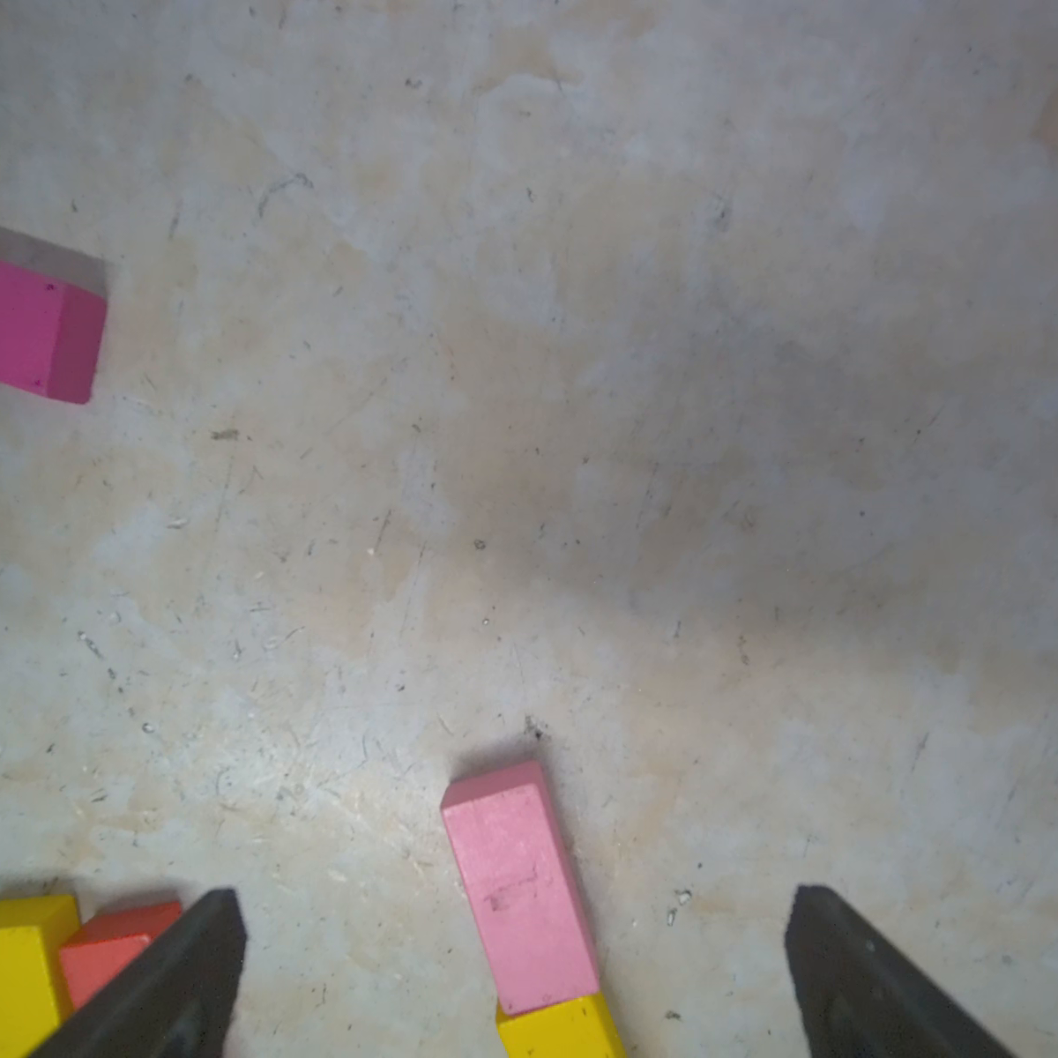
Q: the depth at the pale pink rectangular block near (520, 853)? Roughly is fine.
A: The distance between the lens and the pale pink rectangular block near (520, 853) is 0.16 meters.
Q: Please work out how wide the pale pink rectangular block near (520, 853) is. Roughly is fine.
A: To grasp the pale pink rectangular block near (520, 853), the gripper must open about 0.03 meters.
